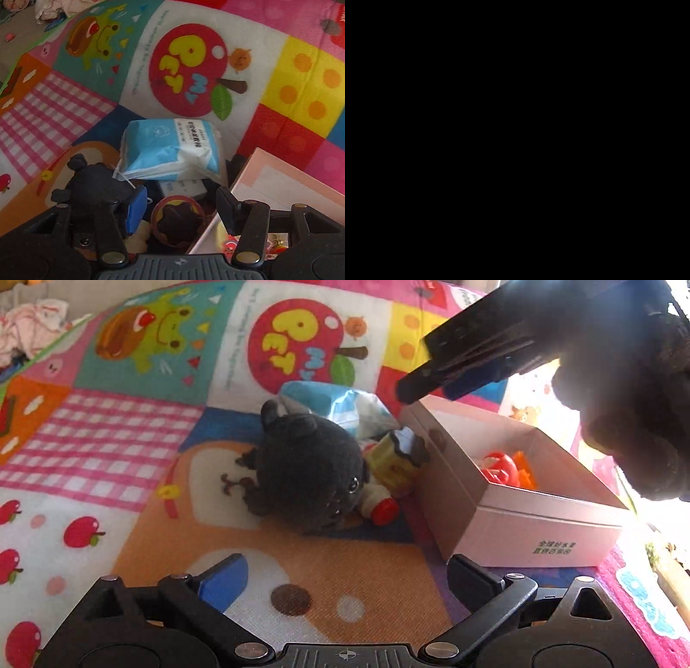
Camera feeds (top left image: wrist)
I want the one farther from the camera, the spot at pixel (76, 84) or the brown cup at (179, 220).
The spot at pixel (76, 84) is the farther one.
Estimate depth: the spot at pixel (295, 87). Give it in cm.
23.7cm, roughly.
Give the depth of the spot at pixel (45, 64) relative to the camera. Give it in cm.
Maybe 42.3cm.
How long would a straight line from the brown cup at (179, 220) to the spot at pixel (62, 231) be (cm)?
Straight line: 13.6cm.
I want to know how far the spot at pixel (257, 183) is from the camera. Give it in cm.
About 25.4cm from the camera.
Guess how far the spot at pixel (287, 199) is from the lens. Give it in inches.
Around 9.3in.
